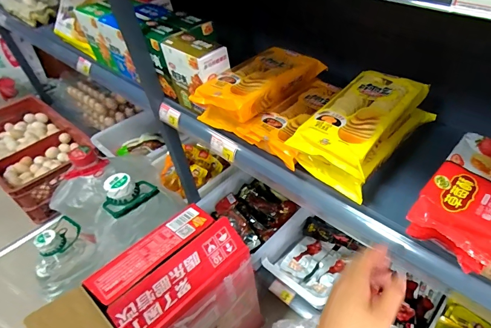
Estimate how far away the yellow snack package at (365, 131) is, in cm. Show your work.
Opposite edges: (284, 142), (428, 86)
Actual size ≈ 25.1 cm
Size in the image = √((428 − 284)² + (142 − 86)²) = 155 px
Focal length ≈ 340 px
Distance from the camera = focal length × actual size / size in the image = 340 × 25.1 / 155 = 55.1 cm
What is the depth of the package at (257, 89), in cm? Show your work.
Opposite edges: (189, 99), (326, 66)
Actual size ≈ 27.2 cm
Size in the image = √((326 − 189)² + (99 − 66)²) = 141 px
Distance from the camera = focal length × actual size / size in the image = 340 × 27.2 / 141 = 65.6 cm
